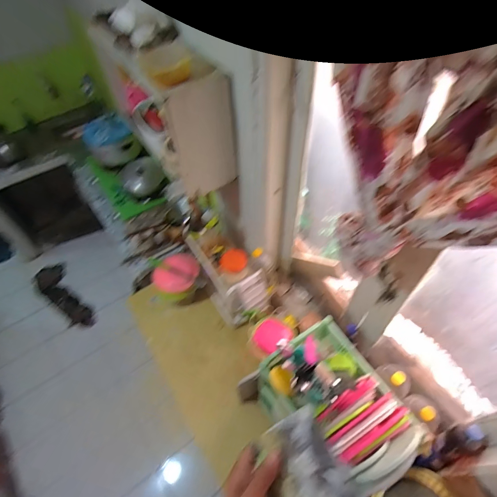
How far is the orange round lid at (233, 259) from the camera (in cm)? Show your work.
Endpoints: (218, 260), (248, 260)
Real size ≈ 11.7 cm
Size in pixels = 248 - 218 = 30 px
Focal length ≈ 310 px
Distance from the camera = focal length * real size / size in pixels = 310 * 11.7 / 30 = 120.9 cm
